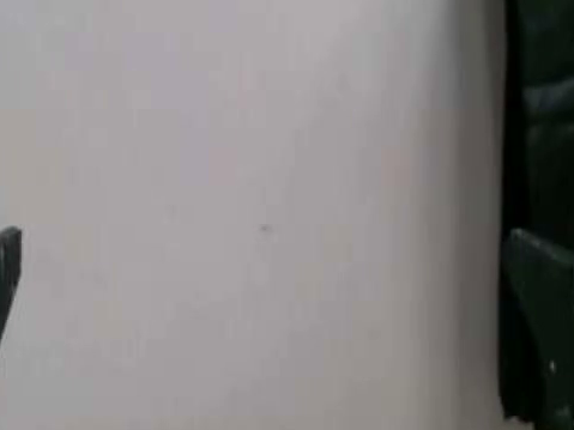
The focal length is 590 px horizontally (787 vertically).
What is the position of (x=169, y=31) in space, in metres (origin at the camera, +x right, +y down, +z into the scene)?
(-0.095, -0.110, 0.462)

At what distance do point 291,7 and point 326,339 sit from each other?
194mm

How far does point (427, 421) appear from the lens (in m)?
0.467

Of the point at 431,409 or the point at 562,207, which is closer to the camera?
the point at 562,207

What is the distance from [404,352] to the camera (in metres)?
0.465

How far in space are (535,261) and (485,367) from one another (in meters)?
0.367

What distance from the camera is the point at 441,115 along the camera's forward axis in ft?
1.479

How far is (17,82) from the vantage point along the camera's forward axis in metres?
0.474

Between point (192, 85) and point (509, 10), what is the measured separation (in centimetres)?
22.7

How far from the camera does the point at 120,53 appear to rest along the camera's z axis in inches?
18.33

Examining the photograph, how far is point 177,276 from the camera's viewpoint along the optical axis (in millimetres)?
473

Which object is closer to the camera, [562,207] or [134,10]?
[562,207]

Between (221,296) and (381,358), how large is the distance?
0.131 meters

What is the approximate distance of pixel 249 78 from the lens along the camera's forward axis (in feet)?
1.507

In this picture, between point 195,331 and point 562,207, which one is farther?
point 195,331

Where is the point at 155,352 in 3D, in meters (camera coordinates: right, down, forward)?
(-0.111, 0.086, 0.478)

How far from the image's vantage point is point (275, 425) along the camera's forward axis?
47.5 cm

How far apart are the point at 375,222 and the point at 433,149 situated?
0.190 ft

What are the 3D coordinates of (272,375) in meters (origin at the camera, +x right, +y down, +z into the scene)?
(-0.013, 0.097, 0.473)

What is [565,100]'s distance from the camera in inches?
14.94

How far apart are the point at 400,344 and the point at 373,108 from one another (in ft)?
0.449
